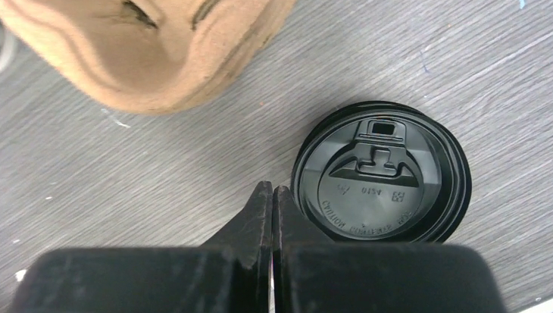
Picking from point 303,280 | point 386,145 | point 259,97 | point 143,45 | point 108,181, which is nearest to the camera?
point 303,280

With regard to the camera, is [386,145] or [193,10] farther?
[386,145]

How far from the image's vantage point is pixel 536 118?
0.619 feet

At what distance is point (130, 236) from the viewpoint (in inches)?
8.94

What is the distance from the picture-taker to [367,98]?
0.635 ft

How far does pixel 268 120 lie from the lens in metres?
0.201

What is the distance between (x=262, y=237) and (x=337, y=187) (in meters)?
0.102

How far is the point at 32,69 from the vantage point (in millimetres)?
205

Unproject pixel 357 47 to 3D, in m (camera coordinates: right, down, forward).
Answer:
(0.047, -0.063, 0.188)

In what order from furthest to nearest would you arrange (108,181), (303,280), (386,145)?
(108,181)
(386,145)
(303,280)

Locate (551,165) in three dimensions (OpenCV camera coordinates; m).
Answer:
(0.166, 0.006, 0.194)

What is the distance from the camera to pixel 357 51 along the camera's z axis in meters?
0.188

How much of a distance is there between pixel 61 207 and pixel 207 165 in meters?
0.109

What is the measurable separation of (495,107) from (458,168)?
0.175ft

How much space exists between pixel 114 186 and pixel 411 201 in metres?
0.187

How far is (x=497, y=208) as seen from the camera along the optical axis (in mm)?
203

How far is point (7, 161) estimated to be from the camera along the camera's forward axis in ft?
0.725

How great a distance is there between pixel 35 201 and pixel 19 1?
156 mm

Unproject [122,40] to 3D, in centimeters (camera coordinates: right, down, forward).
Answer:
(-6.5, -4.9, 13.8)

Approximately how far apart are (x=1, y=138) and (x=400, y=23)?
0.864 feet

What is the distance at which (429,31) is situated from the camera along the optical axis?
0.183 metres

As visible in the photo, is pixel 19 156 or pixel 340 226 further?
pixel 19 156

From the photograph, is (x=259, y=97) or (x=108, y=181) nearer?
(x=259, y=97)
